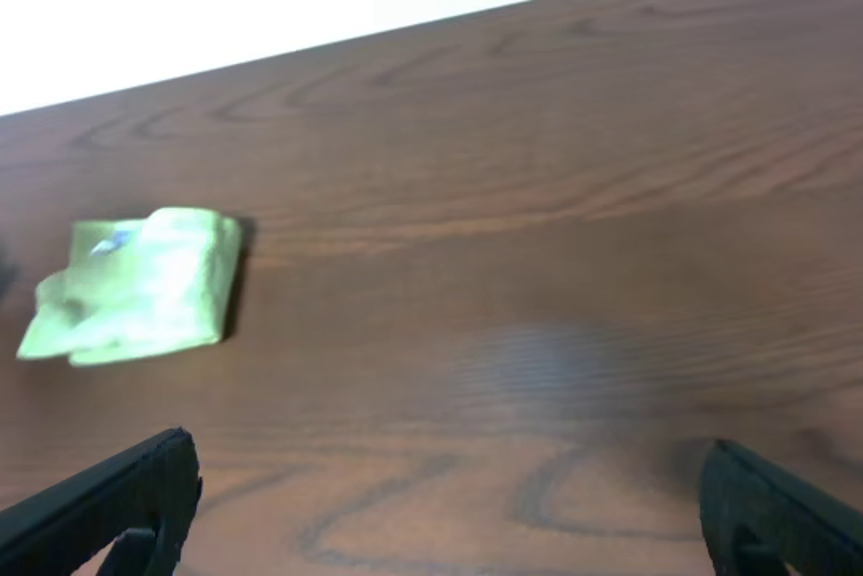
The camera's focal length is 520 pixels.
Input: If the gripper moves 20 centimetres in the direction it points, is it still short of the fluffier yellow-green terry cloth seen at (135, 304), or not?
Output: yep
Input: How far is the fluffier yellow-green terry cloth displaced sideways from the gripper fingers? Roughly is fine.
Output: 25 centimetres to the left
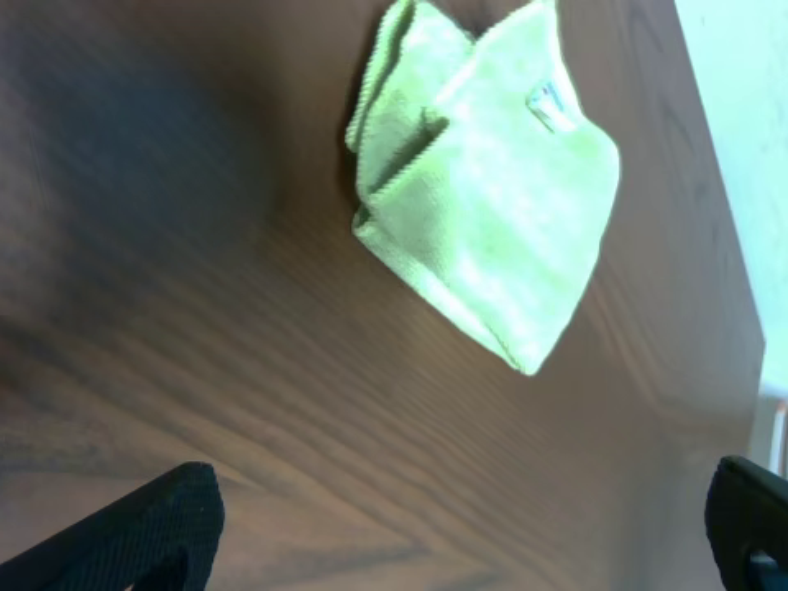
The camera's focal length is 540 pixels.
Input: If the gripper moves 29 centimetres in the direction it points, is it still short of the green cloth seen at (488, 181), or not?
Output: nope
